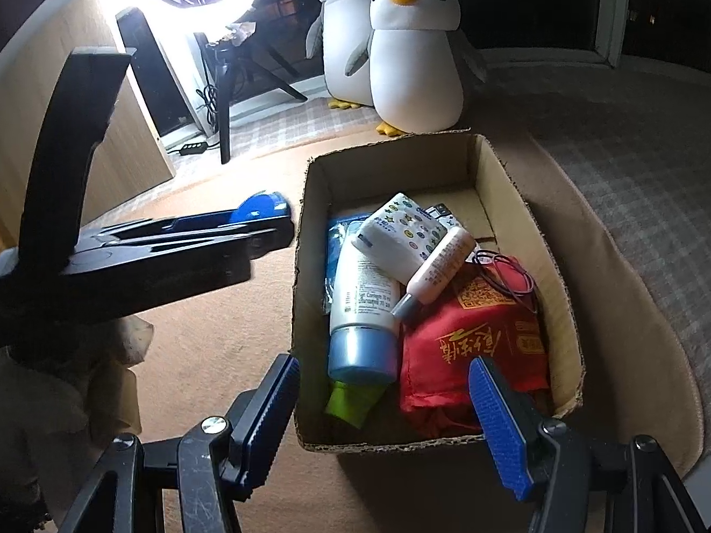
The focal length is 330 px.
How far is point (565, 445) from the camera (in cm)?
6.5
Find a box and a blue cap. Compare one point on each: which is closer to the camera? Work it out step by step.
Box: at (454, 169), depth ~ 32.6 cm
Blue cap: at (361, 353), depth ~ 19.5 cm
Compare the depths: 19.5 < 32.6
Closer to the camera: blue cap
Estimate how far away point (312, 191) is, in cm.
29.8
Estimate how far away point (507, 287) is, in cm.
20.8
